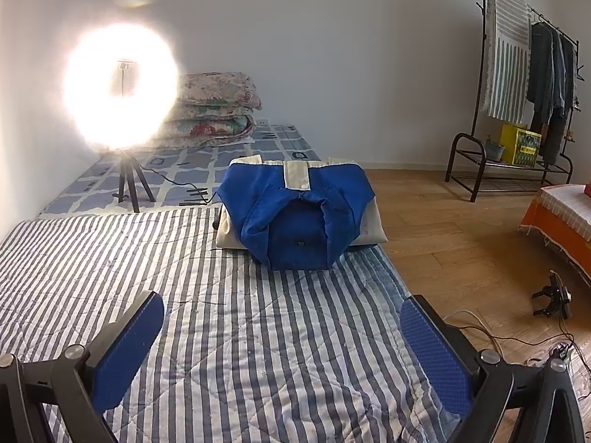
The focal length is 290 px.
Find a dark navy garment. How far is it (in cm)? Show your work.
Position in the image: (289, 227)
Opposite edges: (229, 216), (361, 217)
Apparent size = √((361 − 229)² + (217 − 216)²) = 132 px
Real size ≈ 23.3 cm
Distance = focal length × real size / apparent size = 290 × 23.3 / 132 = 51.2 cm
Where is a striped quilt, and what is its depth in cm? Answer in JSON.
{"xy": [294, 370], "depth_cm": 33.3}
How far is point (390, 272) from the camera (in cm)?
49.9
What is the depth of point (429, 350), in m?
0.082
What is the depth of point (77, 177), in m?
0.932
